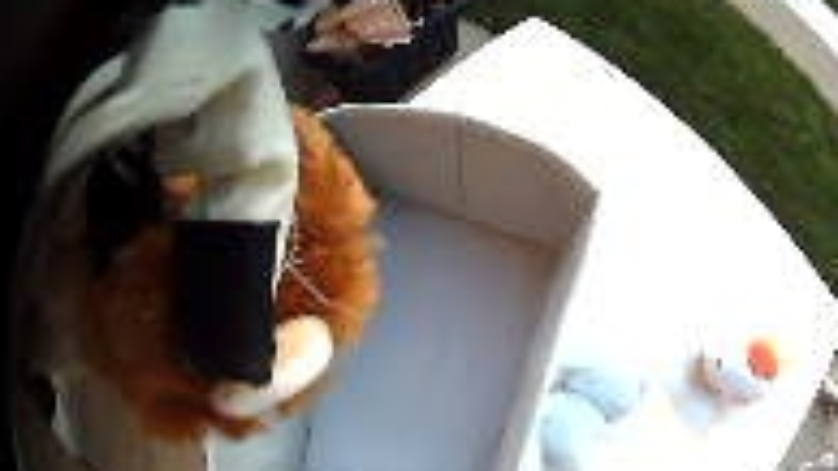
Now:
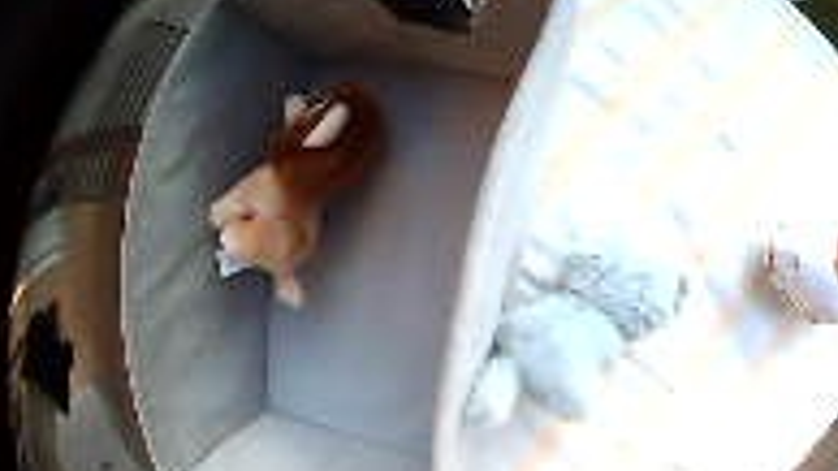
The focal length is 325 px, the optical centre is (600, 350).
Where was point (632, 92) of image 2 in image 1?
[607, 250]
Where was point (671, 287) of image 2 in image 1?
[635, 387]
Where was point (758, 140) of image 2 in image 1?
[692, 277]
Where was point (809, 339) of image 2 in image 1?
[739, 413]
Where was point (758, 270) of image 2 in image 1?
[694, 371]
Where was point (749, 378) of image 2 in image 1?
[695, 447]
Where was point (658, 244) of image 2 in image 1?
[624, 354]
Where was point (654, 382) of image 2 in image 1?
[624, 454]
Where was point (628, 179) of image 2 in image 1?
[604, 311]
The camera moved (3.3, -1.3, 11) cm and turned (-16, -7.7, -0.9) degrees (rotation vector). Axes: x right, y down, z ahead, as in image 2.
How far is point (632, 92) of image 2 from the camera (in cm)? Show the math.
Match in image 1: (607, 250)
Lens distortion: too large to triangulate
Depth ≈ 21.4 cm
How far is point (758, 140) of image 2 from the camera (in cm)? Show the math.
Match in image 1: (692, 277)
Lens distortion: too large to triangulate
Depth ≈ 23.7 cm
